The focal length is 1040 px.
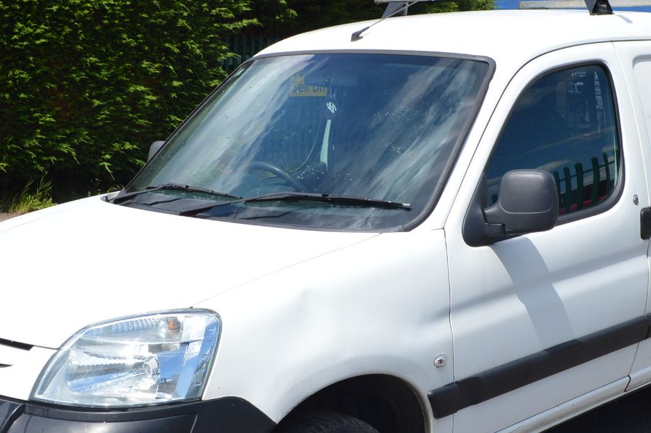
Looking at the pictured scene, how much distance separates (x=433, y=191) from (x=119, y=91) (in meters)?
9.76

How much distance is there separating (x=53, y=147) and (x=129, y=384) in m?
9.82

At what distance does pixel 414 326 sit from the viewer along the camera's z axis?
3458 mm

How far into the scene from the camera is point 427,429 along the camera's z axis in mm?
3592

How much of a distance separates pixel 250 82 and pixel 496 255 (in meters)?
1.55

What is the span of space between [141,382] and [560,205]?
1.90m

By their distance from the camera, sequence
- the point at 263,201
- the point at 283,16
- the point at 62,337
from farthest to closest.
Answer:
the point at 283,16
the point at 263,201
the point at 62,337

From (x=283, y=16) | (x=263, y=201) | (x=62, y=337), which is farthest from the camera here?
(x=283, y=16)

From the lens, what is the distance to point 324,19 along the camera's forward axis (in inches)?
640

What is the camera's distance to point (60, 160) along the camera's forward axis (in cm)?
1256

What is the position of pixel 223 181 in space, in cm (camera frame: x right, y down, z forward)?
(-40, -14, 415)

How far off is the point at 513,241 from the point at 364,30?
130 centimetres

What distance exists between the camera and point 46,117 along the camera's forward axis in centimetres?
1209

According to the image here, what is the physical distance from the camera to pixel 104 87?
1267 cm

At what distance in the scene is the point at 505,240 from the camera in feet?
12.4

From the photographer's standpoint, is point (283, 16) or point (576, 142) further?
point (283, 16)

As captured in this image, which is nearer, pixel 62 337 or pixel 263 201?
pixel 62 337

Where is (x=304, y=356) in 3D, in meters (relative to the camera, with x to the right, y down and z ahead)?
(-0.06, 0.42, 3.14)

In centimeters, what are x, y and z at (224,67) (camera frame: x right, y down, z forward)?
(-137, -203, 1434)

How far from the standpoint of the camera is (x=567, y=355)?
409cm

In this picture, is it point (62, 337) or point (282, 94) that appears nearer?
point (62, 337)

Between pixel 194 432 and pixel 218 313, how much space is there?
347 millimetres

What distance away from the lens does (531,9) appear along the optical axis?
18.0 feet
